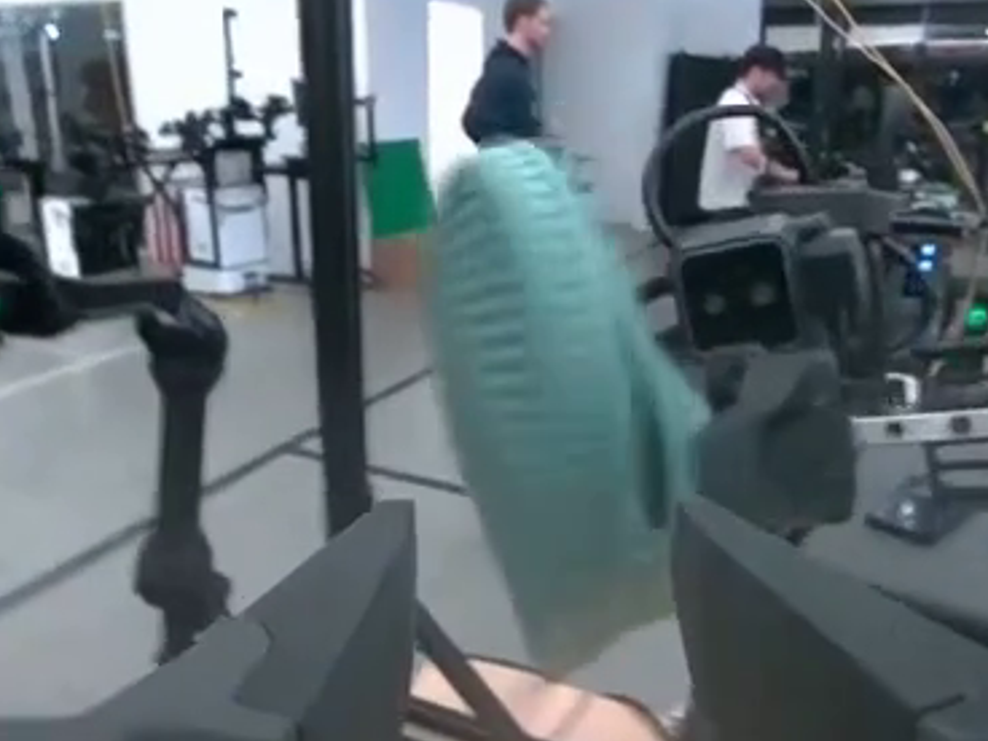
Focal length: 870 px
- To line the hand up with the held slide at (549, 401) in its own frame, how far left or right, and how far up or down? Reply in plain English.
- The gripper should go 0.009 m right and 0.033 m down.
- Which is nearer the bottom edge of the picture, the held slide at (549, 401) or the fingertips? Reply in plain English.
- The fingertips are nearer the bottom of the picture than the held slide at (549, 401).
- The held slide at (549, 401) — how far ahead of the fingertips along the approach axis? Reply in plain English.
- 0.123 m forward.
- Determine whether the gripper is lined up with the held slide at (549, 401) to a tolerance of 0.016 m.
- no
